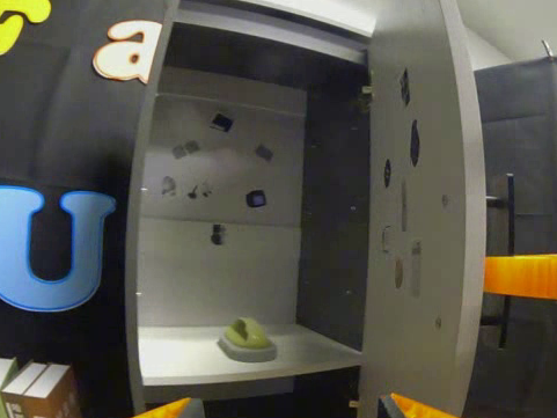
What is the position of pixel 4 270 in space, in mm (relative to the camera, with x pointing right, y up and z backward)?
(-637, -150, -676)

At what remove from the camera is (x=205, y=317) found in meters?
0.753

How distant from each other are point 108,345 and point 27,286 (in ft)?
0.861

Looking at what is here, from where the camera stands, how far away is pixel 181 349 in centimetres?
57.2

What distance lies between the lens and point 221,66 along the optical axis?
0.748 m

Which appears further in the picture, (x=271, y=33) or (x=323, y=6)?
(x=323, y=6)

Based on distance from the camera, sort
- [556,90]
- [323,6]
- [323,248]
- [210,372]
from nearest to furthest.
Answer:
[210,372], [323,248], [556,90], [323,6]

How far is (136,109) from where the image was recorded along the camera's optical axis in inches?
34.96

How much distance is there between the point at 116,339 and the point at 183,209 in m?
0.429

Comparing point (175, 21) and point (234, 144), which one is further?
point (234, 144)

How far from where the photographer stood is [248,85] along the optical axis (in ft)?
2.795

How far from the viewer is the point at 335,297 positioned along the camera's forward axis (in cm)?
69.1

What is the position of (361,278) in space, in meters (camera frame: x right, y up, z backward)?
(0.144, -0.136, -0.616)

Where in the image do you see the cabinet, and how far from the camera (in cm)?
(154, 188), 73.6 cm

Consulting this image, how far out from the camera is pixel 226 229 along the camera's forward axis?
2.600ft

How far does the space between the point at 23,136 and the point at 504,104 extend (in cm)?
147.9

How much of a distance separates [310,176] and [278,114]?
0.196 meters

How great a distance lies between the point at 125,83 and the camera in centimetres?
87.1
